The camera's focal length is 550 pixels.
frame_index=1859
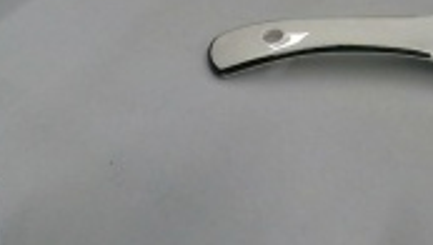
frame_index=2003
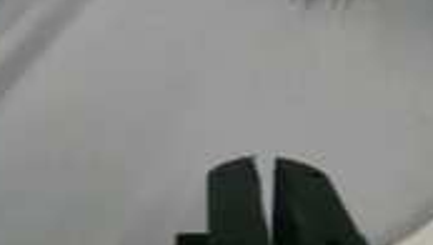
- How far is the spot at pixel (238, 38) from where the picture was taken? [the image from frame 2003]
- 19.4 cm
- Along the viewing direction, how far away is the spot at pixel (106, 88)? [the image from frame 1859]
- 16.8 cm
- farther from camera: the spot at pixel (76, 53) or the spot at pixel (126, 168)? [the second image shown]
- the spot at pixel (76, 53)
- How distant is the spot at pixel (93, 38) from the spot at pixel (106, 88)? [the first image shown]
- 2.3 cm
